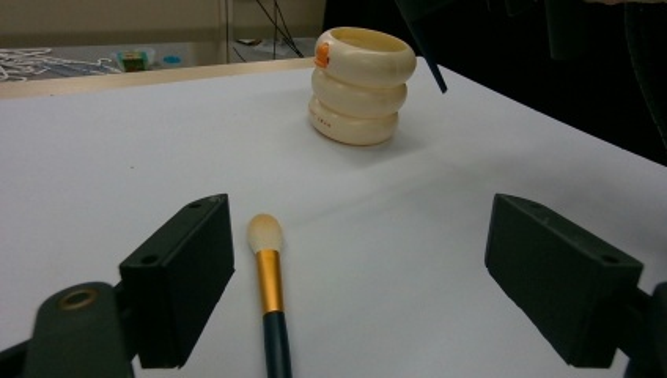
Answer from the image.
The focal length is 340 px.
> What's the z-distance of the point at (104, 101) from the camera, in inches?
~14.4 in
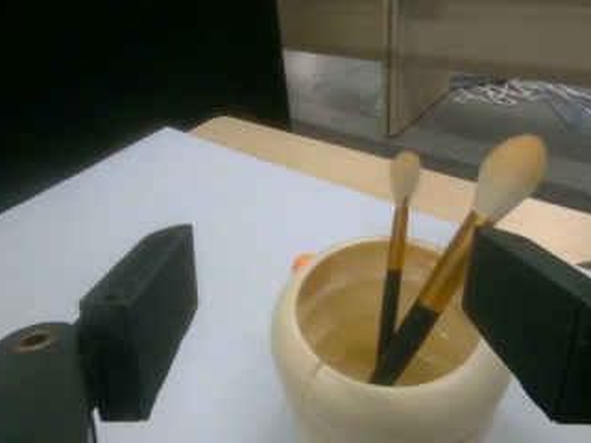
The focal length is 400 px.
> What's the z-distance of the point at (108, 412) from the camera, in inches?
~2.8 in
